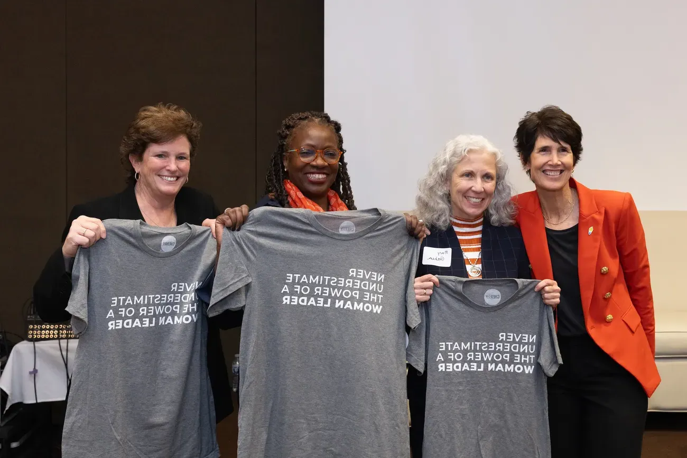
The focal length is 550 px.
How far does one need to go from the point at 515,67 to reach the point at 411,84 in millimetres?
715

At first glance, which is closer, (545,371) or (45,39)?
(545,371)

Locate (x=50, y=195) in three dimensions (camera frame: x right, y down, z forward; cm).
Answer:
(-215, -25, 405)

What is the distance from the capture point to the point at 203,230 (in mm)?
1914

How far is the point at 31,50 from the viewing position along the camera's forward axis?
400cm

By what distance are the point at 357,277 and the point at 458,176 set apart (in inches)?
23.1

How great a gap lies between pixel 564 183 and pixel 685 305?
2.42 metres

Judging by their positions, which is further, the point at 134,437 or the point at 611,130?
the point at 611,130

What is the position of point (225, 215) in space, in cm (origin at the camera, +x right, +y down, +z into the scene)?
(-38, -4, 178)

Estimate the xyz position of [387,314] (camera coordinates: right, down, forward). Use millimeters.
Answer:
(143, 281, 1810)

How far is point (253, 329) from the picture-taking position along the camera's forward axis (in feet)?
5.72

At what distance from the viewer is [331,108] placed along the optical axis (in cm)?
371

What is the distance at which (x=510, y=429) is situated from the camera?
6.27 feet

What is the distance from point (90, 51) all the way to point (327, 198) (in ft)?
9.31

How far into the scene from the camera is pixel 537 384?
1930 mm

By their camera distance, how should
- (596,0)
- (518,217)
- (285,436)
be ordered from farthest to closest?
(596,0) > (518,217) > (285,436)

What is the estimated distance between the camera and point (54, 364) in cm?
297

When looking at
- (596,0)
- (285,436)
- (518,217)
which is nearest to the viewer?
(285,436)

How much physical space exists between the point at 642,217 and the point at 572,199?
213 centimetres

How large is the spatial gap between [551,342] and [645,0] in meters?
2.98

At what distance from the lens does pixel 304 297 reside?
1784 millimetres

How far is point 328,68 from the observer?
3.68 metres

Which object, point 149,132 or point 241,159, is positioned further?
point 241,159
